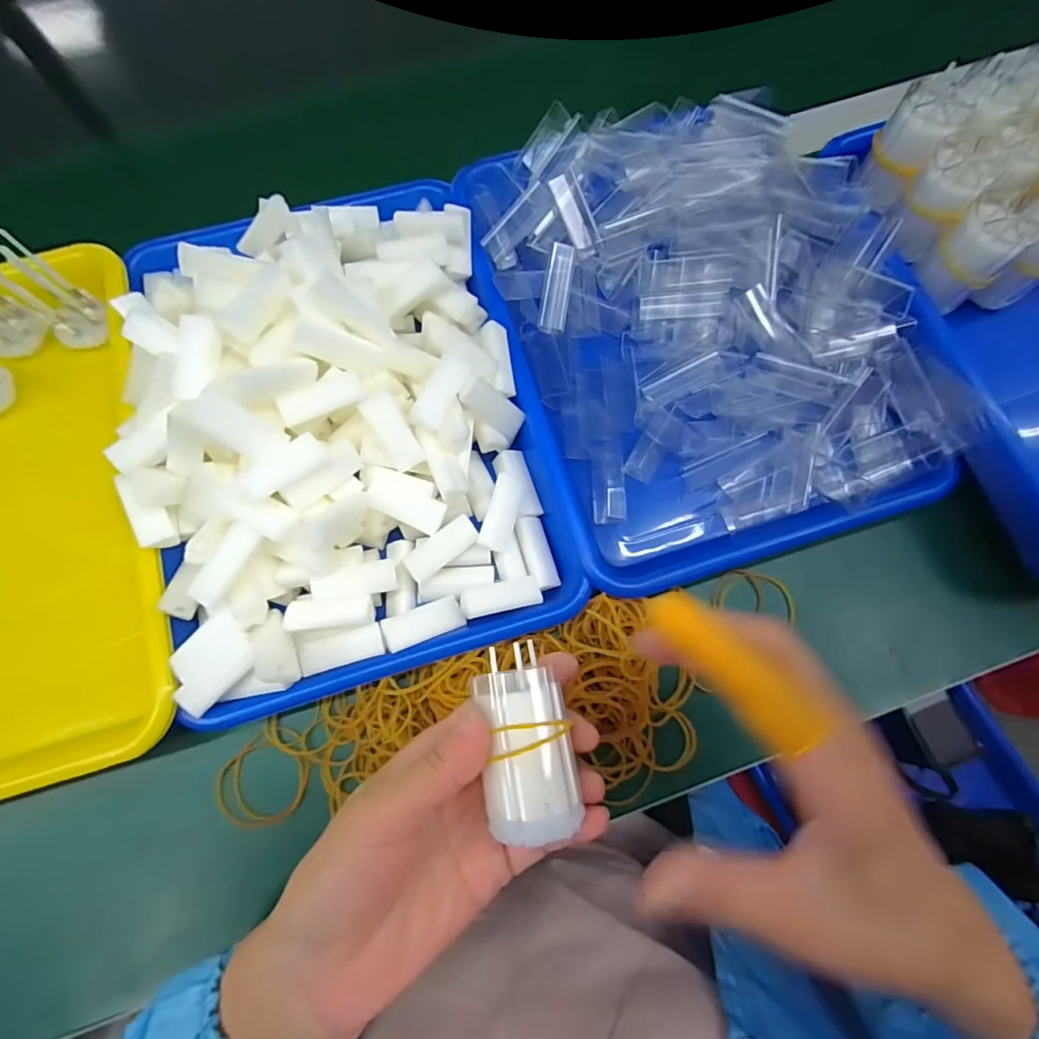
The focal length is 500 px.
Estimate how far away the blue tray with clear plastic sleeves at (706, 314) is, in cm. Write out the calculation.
Opposite edges: (557, 108), (719, 573)
Actual size ≈ 32.7 cm
Size in pixels = √((719 - 557)² + (573 - 108)²) = 492 px
Distance = focal length · actual size / size in pixels = 500 · 32.7 / 492 = 33.2 cm
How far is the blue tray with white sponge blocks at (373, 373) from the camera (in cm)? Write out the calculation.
Opposite edges: (256, 214), (391, 673)
Actual size ≈ 28.3 cm
Size in pixels = √((391 - 256)² + (673 - 214)²) = 478 px
Distance = focal length · actual size / size in pixels = 500 · 28.3 / 478 = 29.6 cm
